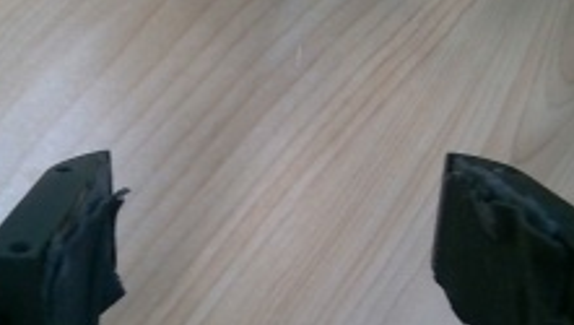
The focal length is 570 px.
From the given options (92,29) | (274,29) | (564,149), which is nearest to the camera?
(92,29)

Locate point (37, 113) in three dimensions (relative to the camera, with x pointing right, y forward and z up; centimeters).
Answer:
(-6.8, 14.8, 1.4)

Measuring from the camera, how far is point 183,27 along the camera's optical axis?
0.568ft

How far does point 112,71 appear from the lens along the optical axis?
0.525ft

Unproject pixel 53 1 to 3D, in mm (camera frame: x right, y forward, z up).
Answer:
(-69, 161, 48)

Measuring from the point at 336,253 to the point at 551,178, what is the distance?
87mm

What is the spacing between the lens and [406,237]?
0.175 meters

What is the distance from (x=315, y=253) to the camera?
0.162 m

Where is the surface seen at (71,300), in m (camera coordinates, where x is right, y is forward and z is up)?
(-0.029, 0.073, -0.019)

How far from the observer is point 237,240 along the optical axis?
0.510 feet

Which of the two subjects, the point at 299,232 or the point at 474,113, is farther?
the point at 474,113

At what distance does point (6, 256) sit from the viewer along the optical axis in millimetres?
63

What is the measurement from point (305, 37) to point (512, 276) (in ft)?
0.396

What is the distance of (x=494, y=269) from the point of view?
0.292 feet

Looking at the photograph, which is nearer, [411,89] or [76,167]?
[76,167]

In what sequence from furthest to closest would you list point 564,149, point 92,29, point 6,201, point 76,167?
point 564,149
point 92,29
point 6,201
point 76,167

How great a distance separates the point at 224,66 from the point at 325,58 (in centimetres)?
3.5

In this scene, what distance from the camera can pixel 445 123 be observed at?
195 mm

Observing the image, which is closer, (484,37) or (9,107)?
(9,107)

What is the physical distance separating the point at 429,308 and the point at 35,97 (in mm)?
128

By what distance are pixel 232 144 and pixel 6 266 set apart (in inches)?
4.12

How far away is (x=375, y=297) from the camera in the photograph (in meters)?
0.164

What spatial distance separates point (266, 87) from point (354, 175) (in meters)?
0.038
